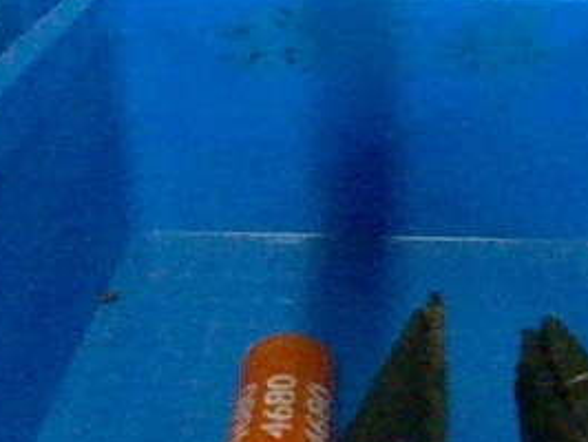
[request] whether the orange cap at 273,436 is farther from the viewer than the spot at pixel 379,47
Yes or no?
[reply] no
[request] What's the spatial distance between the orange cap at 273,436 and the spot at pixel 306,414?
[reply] approx. 1.8 cm
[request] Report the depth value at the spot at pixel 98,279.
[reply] approx. 49.2 cm
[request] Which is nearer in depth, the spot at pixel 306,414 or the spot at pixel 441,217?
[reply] the spot at pixel 306,414
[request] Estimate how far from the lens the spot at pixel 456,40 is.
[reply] approx. 48.1 cm
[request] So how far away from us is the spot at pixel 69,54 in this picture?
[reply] approx. 42.7 cm
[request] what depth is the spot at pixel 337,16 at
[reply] approx. 48.0 cm
